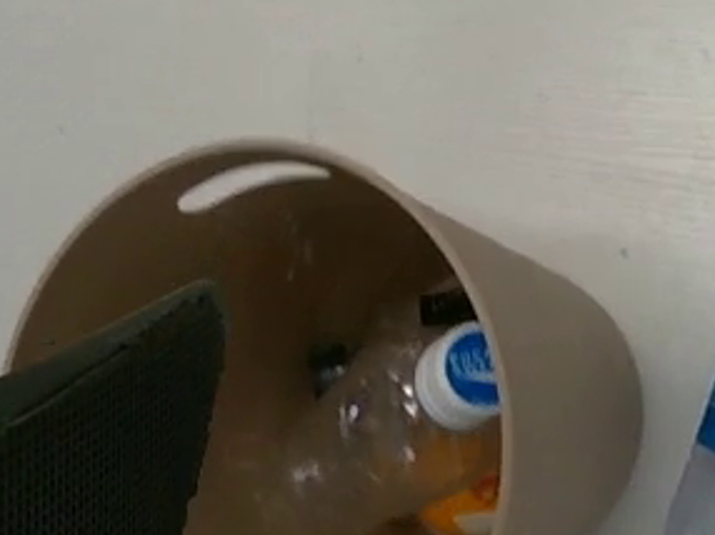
**Question:** Which one is more distant from the lens: the spot at pixel (698, 36) or the bin seen at (573, 386)?
**Answer:** It's the spot at pixel (698, 36).

**Question:** What's the spatial distance between the spot at pixel (176, 303) and the bin seen at (573, 386)?
**Answer:** About 10.0 inches apart.

**Question:** How long would a straight line from the spot at pixel (628, 76) to the spot at pixel (308, 251) be?
**Answer:** Just about 8.4 inches.

**Question:** Along the optical axis, what's the offset from the spot at pixel (176, 303) to the spot at pixel (458, 53)?
**Answer:** 17.0 inches more distance.

**Question:** the depth at the spot at pixel (341, 443)?
**Answer:** Roughly 17.2 inches from the viewpoint.

**Question:** Who is nearer to the camera, the spot at pixel (308, 251) or the spot at pixel (608, 76)?
**Answer:** The spot at pixel (308, 251) is closer.

**Question:** How far do you reckon the spot at pixel (458, 53) is from the spot at pixel (341, 443)?
**Answer:** ~10.0 inches

